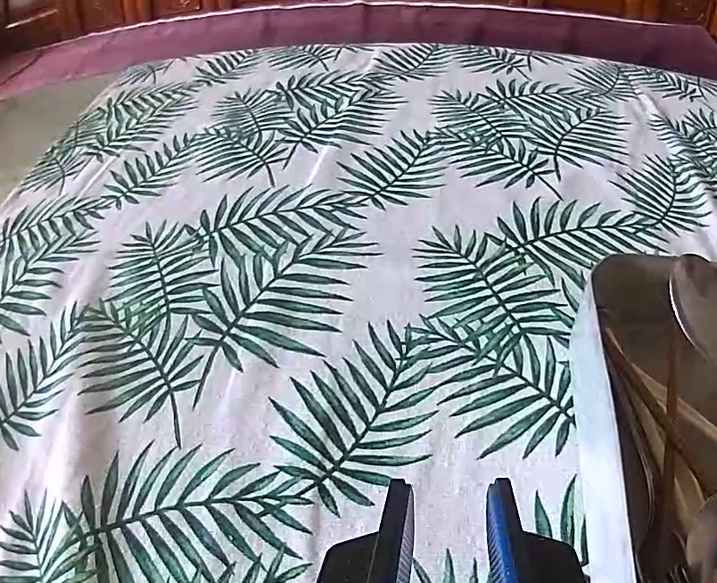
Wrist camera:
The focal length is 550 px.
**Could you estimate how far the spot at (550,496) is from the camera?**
~0.220 m

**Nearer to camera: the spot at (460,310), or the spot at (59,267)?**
The spot at (460,310)

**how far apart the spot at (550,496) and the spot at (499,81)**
~0.421 m

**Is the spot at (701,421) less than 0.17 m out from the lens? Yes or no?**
No

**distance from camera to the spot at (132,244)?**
~0.369 m

